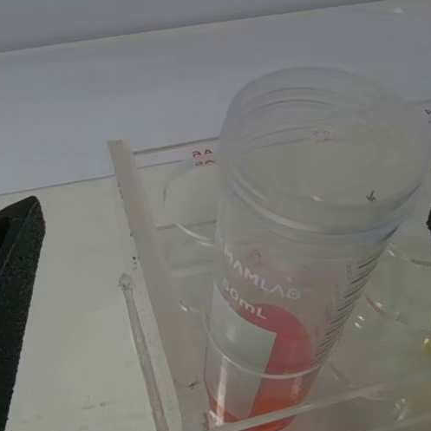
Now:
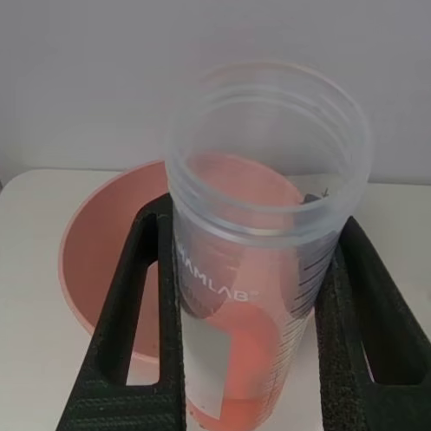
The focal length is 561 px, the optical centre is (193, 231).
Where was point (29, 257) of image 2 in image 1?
out of view
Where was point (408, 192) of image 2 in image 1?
out of view
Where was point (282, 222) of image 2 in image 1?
moved
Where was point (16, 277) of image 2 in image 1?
out of view
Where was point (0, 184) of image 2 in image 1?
out of view
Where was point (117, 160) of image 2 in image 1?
out of view
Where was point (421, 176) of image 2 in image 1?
out of view
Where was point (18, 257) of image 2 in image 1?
out of view
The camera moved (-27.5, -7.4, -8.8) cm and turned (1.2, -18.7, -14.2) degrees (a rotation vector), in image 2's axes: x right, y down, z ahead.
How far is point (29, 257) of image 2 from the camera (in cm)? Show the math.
In image 1: out of view, so can't triangulate
Depth by eye ≈ 41.2 cm
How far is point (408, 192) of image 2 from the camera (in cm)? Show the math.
In image 1: out of view, so can't triangulate
Depth by eye ≈ 43.3 cm
